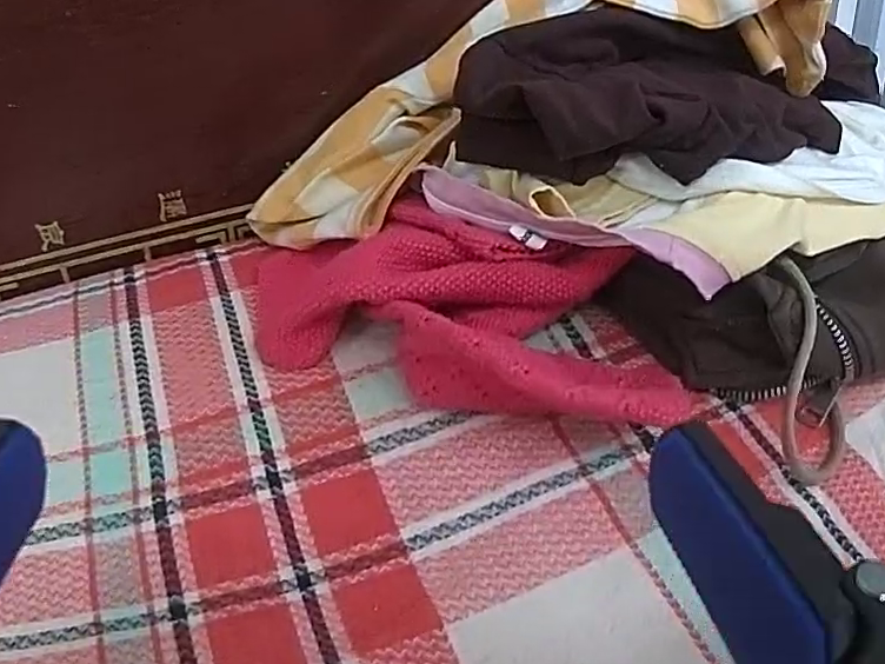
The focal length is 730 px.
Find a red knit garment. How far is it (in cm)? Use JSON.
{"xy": [465, 294], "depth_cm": 31.0}
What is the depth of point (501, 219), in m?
0.320
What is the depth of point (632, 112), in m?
0.292
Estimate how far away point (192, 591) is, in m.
0.250
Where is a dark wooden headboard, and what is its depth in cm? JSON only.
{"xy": [47, 71], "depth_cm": 35.5}
